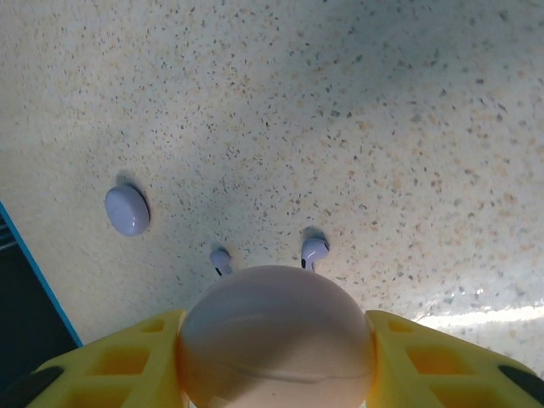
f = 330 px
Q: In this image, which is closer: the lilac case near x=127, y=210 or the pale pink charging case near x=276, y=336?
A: The pale pink charging case.
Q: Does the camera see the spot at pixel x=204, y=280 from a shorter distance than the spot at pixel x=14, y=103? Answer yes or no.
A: Yes.
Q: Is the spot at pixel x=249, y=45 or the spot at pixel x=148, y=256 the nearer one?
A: The spot at pixel x=249, y=45.
